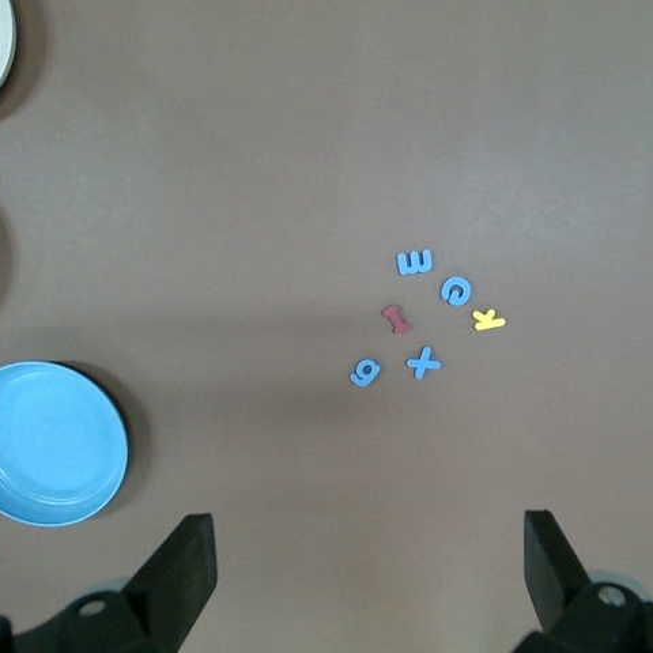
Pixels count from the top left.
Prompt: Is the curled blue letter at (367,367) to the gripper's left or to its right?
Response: Left.

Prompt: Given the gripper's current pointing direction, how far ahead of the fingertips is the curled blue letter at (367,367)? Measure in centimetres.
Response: 43.3 cm.

